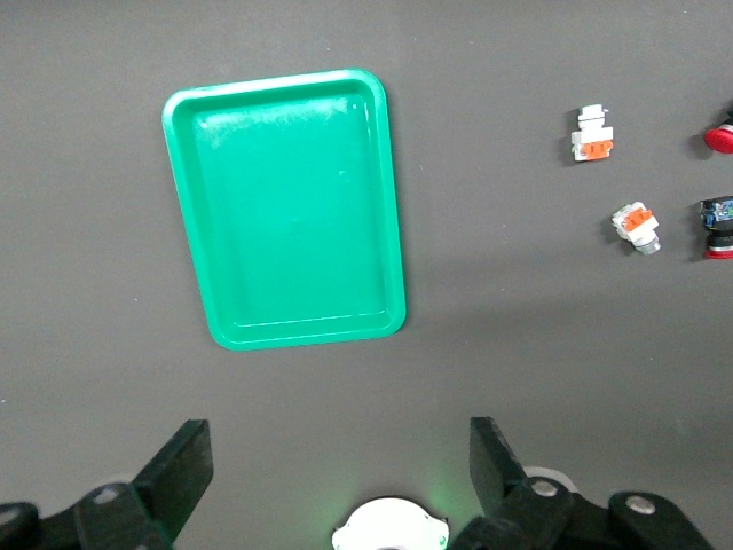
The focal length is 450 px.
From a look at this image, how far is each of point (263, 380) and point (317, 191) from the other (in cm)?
28.5

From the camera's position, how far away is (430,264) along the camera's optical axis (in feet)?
1.940

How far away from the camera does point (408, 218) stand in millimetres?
574

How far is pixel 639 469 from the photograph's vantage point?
67.8cm

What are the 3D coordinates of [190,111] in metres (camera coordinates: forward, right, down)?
(0.533, -0.217, -0.203)

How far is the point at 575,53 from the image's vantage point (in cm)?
51.7

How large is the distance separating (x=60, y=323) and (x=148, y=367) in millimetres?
135

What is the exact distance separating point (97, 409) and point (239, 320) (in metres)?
0.273

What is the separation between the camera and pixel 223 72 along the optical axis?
1.733ft

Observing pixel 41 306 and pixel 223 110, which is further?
pixel 41 306

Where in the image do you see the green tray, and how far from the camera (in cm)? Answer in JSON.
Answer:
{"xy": [286, 205], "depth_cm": 57.1}

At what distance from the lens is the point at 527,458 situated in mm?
676

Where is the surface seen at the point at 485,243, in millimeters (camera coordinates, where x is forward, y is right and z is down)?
(582, 151, -48)

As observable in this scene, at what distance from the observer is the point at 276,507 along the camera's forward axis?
0.709 meters

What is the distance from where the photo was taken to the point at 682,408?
64.8 cm

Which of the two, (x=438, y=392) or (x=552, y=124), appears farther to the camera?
(x=438, y=392)

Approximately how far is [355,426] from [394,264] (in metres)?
0.266

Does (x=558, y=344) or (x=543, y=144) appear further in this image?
(x=558, y=344)
